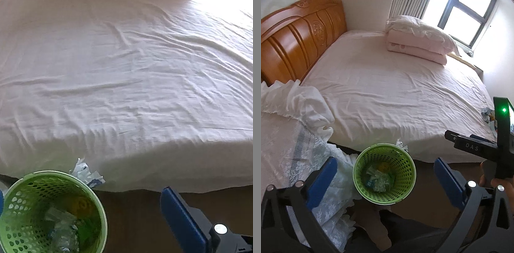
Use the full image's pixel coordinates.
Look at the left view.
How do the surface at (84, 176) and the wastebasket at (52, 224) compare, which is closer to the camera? The surface at (84, 176).
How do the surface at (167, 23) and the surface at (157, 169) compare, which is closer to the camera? The surface at (157, 169).
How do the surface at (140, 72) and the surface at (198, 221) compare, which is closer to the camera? The surface at (198, 221).
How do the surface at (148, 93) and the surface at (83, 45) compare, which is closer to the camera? The surface at (148, 93).
